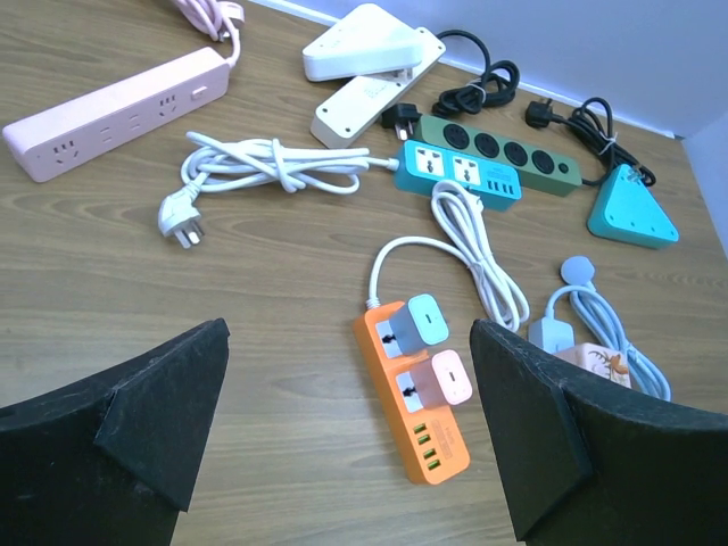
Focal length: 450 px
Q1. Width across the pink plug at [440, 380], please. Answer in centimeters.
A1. Roughly 4.7 cm.

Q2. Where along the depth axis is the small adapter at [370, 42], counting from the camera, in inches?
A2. I'd estimate 19.5 in.

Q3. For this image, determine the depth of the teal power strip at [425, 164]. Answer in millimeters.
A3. It's 498 mm away.

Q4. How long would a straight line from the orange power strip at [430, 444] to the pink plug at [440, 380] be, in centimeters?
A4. roughly 6.3 cm

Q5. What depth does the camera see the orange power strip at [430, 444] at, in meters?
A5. About 0.378 m.

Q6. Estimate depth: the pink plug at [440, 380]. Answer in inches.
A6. About 14.0 in from the camera.

